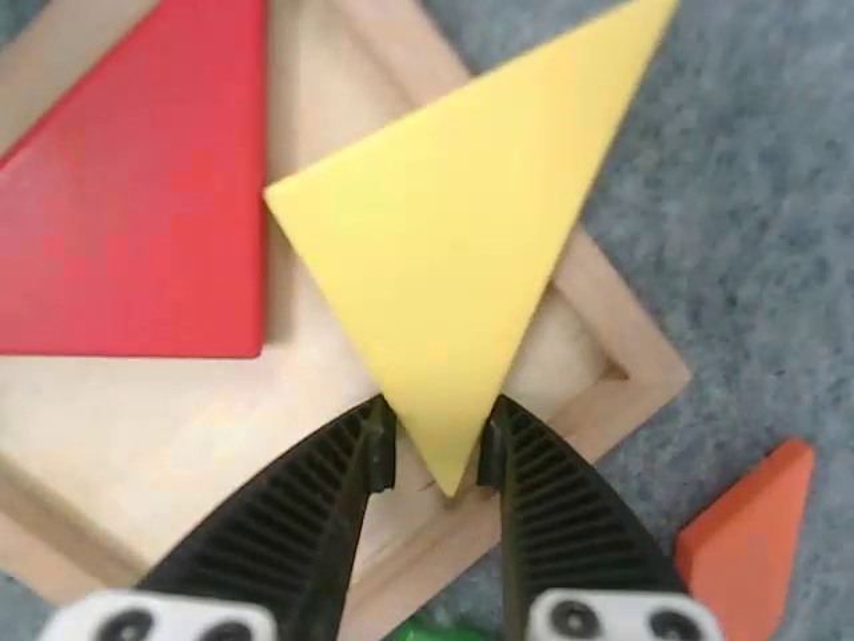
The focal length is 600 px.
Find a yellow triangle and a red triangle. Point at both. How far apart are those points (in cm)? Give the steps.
Yellow triangle: pixel (429, 230), depth ~ 11.5 cm
Red triangle: pixel (131, 221), depth ~ 11.3 cm
Gap across the image ~ 5.5 cm
Depth gap = 11.5 - 11.3 = 0.2 cm
Total distance = sqrt(gap across the image**2 + depth gap**2) = sqrt(5.5**2 + 0.2**2) = 5.5 cm
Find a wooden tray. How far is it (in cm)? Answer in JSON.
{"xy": [123, 450], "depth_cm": 12.9}
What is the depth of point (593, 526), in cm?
9.1
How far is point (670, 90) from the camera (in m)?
0.122
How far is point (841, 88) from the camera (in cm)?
12.7
